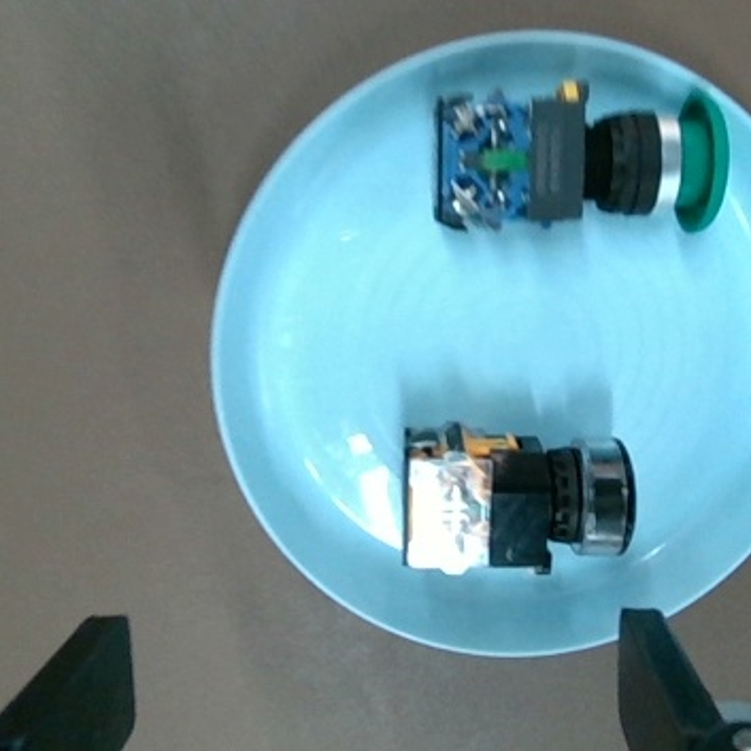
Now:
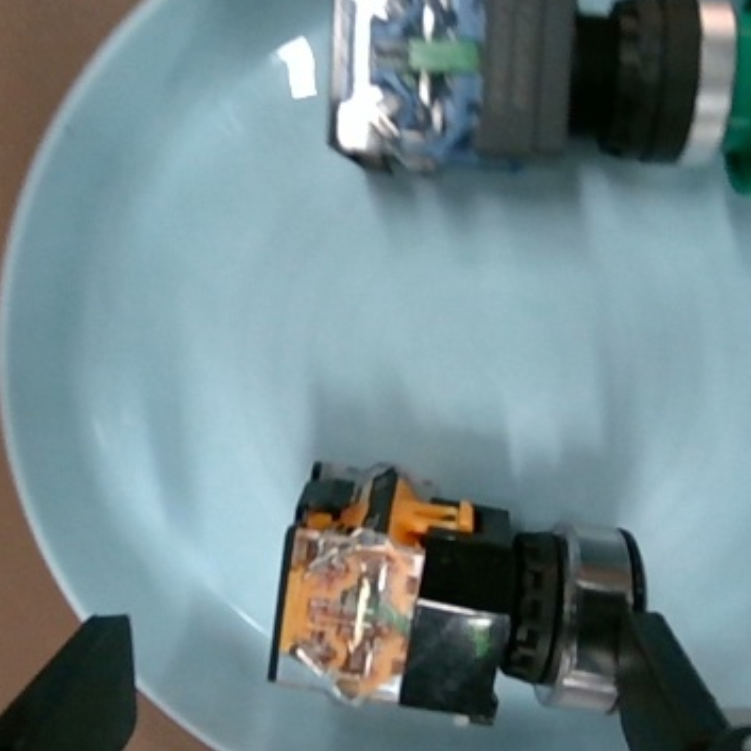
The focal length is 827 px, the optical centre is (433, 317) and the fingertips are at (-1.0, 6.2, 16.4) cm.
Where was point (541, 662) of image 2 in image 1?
[573, 530]
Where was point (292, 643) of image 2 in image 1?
[416, 530]
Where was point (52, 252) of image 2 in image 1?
[242, 291]
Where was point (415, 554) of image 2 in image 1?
[486, 464]
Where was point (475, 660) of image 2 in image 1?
[537, 530]
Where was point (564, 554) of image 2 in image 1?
[580, 460]
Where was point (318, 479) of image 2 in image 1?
[410, 436]
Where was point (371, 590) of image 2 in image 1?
[461, 491]
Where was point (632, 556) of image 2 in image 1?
[623, 455]
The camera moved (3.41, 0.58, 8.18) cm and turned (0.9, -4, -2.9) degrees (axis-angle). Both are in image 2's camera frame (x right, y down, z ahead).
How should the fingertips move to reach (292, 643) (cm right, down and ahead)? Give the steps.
Match in image 1: (416, 530)
Lens distortion: small
Without the rotation = (416, 530) rotated by (-0.9, 4, 2.9) degrees = (463, 544)
Disparity in x = 463 - 292 = 171 px
Pixels from centre = 463 - 433 = 30 px
Depth = (focal length * move right - pixels from centre * move ahead) / disparity = (827 * 3.41 - 30 * 8.18) / 171 = (2820.07 - 245.4) / 171 = 2574.67 / 171 = 15.1 cm
Right of the camera = (x - centre x) * depth / focal length = (292 - 433) * 15.1 / 827 = -2.6 cm
Down from the camera = (y - centre y) * depth / focal length = (643 - 317) * 15.1 / 827 = 6.0 cm
From the fingertips = (right, down, depth) - fingertips = (-2.6, 6.0, 15.1) - (-1.0, 6.2, 16.4) = (-1.6, -0.2, -1.3) cm
Would closing now pinch that exact spot? yes
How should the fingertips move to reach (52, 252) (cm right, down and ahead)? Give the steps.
Match in image 1: (242, 291)
Lens distortion: small
Without the rotation = (242, 291) rotated by (-0.9, 4, 2.9) degrees = (303, 296)
Disparity in x = 303 - 52 = 251 px
Pixels from centre = 303 - 433 = -130 px
Depth = (focal length * move right - pixels from centre * move ahead) / disparity = (827 * 3.41 - (-130) * 8.18) / 251 = (2820.07 - (-1063.4)) / 251 = 3883.47 / 251 = 15.5 cm
Right of the camera = (x - centre x) * depth / focal length = (52 - 433) * 15.5 / 827 = -7.1 cm
Down from the camera = (y - centre y) * depth / focal length = (252 - 317) * 15.5 / 827 = -1.2 cm
From the fingertips = (right, down, depth) - fingertips = (-7.1, -1.2, 15.5) - (-1.0, 6.2, 16.4) = (-6.1, -7.4, -0.9) cm
Would closing now pinch that exact spot? no
